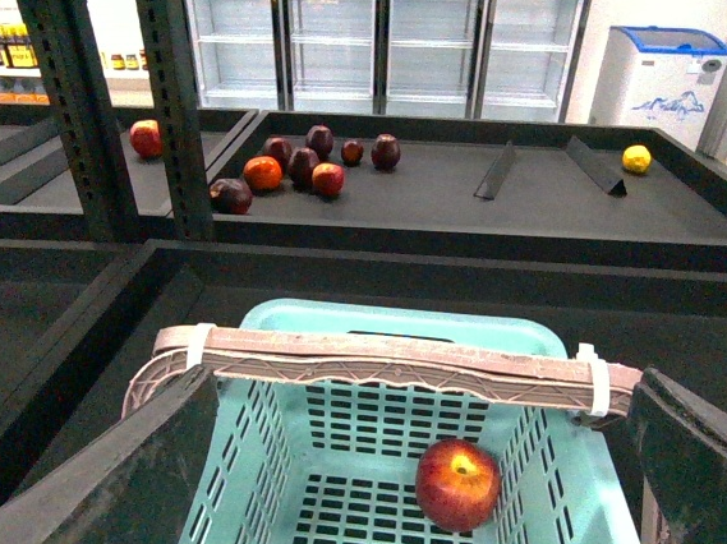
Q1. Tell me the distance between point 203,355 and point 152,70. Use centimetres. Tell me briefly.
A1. Roughly 57.5 cm in a straight line.

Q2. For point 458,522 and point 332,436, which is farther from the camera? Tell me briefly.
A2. Point 332,436, by depth.

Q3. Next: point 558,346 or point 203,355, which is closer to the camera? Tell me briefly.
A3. The closer one is point 203,355.

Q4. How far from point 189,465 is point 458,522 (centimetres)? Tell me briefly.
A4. Just about 43.5 cm.

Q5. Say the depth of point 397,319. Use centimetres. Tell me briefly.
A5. The depth is 47.5 cm.

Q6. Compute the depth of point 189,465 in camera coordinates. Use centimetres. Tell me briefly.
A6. 9.1 cm or so.

